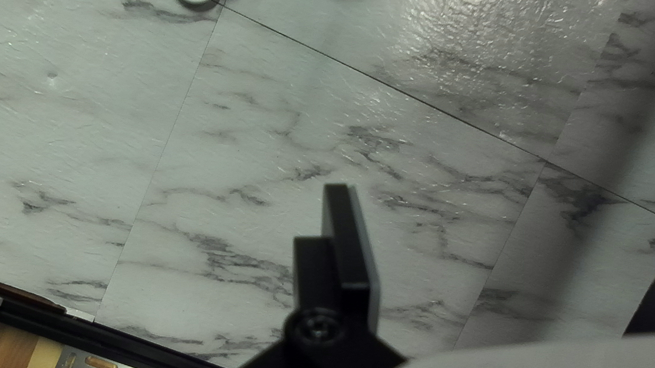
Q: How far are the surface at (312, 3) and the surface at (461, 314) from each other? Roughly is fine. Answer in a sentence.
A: As the crow flies, the surface at (312, 3) to the surface at (461, 314) is 31 centimetres.
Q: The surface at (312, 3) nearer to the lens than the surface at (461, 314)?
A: Yes.
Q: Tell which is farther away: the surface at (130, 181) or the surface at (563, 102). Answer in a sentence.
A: Comparing how far the surface at (130, 181) and the surface at (563, 102) are from the camera, the farther is the surface at (563, 102).
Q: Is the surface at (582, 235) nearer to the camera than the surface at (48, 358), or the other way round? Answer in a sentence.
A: Weighing the surface at (48, 358) against the surface at (582, 235) for camera distance, the nearer is the surface at (48, 358).
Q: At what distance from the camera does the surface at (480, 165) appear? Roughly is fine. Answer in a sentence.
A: The surface at (480, 165) sits 56 centimetres from the camera.
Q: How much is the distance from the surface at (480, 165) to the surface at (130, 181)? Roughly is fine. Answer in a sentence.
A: As the crow flies, the surface at (480, 165) to the surface at (130, 181) is 30 centimetres.
